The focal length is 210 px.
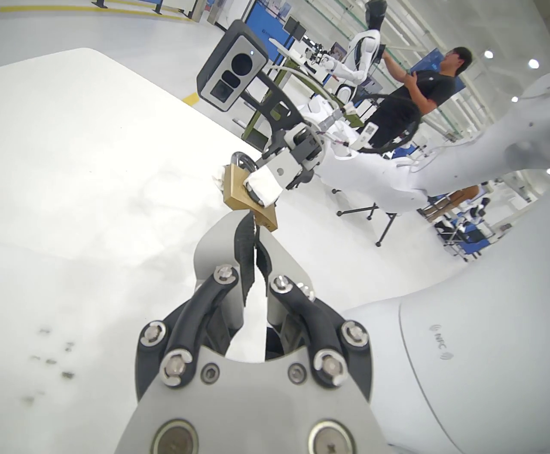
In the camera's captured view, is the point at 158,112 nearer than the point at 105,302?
No

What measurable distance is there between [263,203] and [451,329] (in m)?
0.265

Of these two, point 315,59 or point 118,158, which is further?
point 315,59

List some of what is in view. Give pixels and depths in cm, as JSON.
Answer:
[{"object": "brass lock", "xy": [239, 194], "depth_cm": 12.6}]

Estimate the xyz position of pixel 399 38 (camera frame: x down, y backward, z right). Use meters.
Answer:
(-4.034, -3.952, 2.949)

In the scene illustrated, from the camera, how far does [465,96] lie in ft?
12.884

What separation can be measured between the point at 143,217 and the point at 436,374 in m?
0.419

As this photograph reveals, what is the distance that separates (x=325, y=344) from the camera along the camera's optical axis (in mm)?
65

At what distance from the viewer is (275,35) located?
4601mm

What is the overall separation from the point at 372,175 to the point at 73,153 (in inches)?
20.39

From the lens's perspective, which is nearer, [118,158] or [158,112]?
[118,158]

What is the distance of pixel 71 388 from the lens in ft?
0.535

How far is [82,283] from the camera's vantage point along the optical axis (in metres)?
0.214

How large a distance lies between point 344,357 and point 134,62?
2624 millimetres

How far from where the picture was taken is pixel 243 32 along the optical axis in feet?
0.498

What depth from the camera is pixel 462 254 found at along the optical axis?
4385 millimetres

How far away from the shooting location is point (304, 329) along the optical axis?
72 millimetres

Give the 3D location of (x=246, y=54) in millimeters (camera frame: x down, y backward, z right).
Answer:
(-145, -165, -11)
